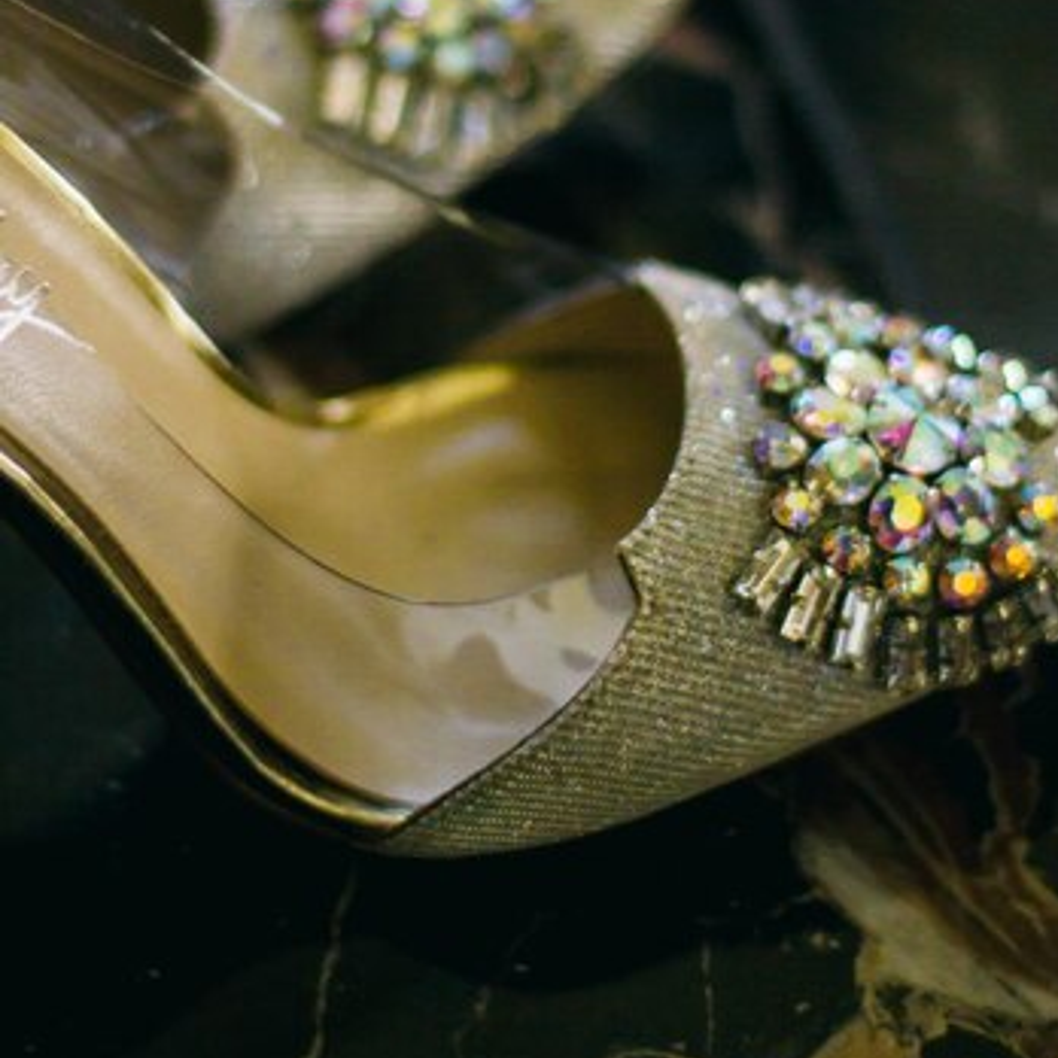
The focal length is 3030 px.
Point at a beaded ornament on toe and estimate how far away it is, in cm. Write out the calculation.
Location: (901, 494)
Opposite edges: (828, 293), (965, 682)
Size in the image = sqrt((965 - 828)^2 + (682 - 293)^2) = 412 px
Real size: about 5.7 cm
Depth = focal length * real size / size in the image = 3030 * 5.7 / 412 = 41.9 cm
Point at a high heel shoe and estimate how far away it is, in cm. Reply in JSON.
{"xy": [360, 41], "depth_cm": 51.6}
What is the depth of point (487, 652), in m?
0.443
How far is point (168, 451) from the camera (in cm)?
43.8
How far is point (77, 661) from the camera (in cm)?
46.5
